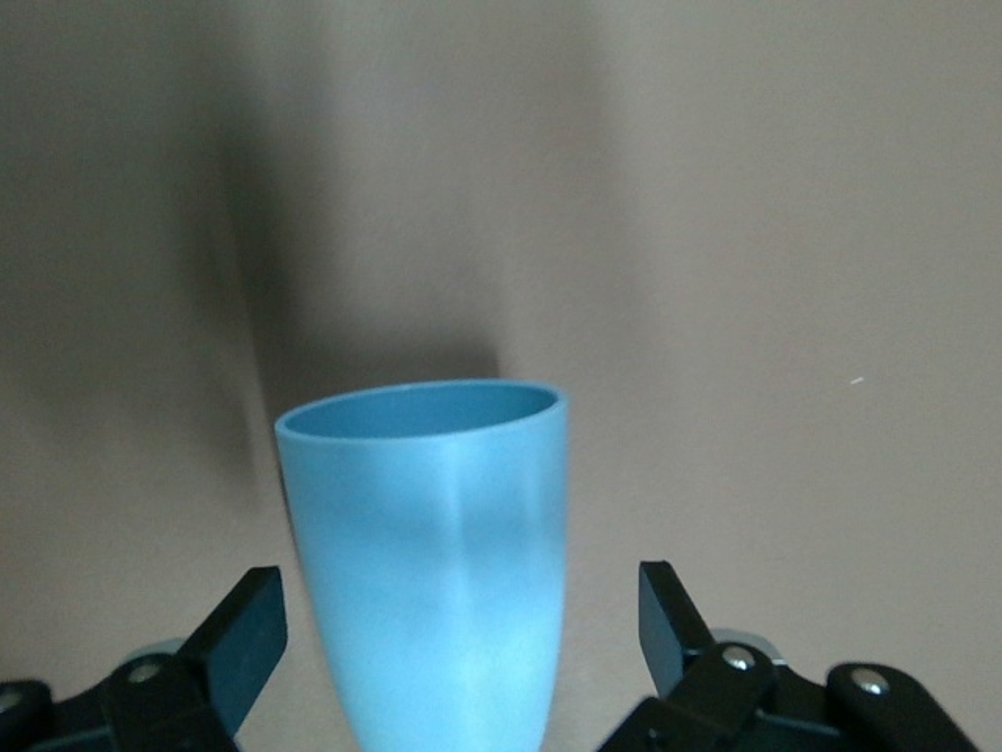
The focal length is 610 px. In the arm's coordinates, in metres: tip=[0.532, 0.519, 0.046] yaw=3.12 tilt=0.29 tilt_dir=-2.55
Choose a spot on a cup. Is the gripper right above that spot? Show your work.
Cup: pixel (426, 489)
Spot straight below the gripper: (465, 599)
Error right in the picture ≈ -0.013 m
Error up in the picture ≈ 0.033 m
Picture right, in the arm's axes = (cos(yaw), sin(yaw)) = (cos(3.12), sin(3.12)) = (-1.000, 0.022)
Picture up, in the arm's axes = (-sin(yaw), cos(yaw)) = (-0.022, -1.000)
Move = error right · picture right + error up · picture up = -0.013 · (-1.000, 0.022) + 0.033 · (-0.022, -1.000) = (0.012, -0.033) m
Goal = tip + move = (0.532, 0.519) + (0.012, -0.033) = (0.544, 0.486) m
Distance to move = √(0.012² + (-0.033)²) = 0.035 m
Lined up (within 0.02 m)? 0.035 ≥ 0.02, so no
